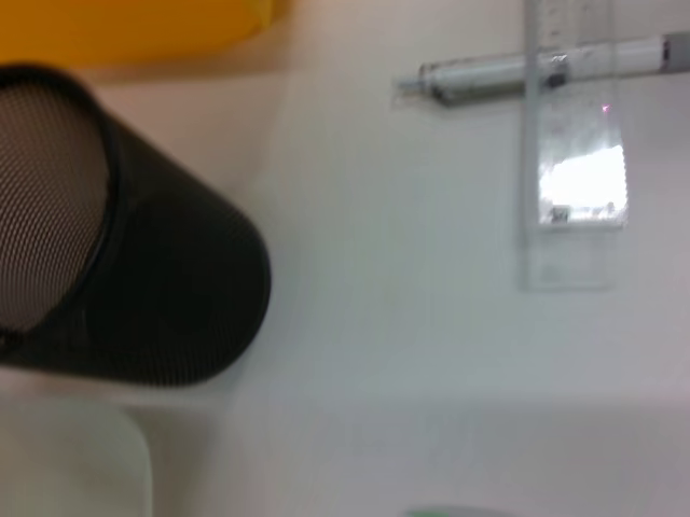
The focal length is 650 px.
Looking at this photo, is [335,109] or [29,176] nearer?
[29,176]

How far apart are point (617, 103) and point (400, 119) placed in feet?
0.257

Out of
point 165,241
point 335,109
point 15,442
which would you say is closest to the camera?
point 165,241

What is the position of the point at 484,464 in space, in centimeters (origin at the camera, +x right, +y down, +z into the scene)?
(4.8, 6.8, 21.9)

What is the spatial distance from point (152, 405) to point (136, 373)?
55 millimetres

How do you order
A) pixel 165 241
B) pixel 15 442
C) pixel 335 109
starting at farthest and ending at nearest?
pixel 335 109 > pixel 15 442 > pixel 165 241

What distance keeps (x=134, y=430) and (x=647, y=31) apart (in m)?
0.222

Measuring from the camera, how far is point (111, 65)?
310mm

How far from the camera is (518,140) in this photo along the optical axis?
0.800 feet

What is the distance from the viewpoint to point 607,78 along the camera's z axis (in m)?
0.239

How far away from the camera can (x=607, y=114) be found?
0.235m

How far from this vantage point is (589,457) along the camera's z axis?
0.210 metres

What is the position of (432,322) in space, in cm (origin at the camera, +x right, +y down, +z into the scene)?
(3.4, 2.2, 23.6)

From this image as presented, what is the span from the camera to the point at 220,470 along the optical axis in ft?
0.807

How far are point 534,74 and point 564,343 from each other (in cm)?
9.8

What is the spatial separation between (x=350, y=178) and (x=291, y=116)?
0.040 metres

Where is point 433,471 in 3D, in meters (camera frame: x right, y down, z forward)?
(0.032, 0.071, 0.223)

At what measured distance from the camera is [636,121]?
9.16 inches

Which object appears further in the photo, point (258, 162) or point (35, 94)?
point (258, 162)

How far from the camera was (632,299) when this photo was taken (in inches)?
8.58

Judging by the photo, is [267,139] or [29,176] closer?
[29,176]

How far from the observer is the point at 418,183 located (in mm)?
251

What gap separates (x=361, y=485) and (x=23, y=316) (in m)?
0.128
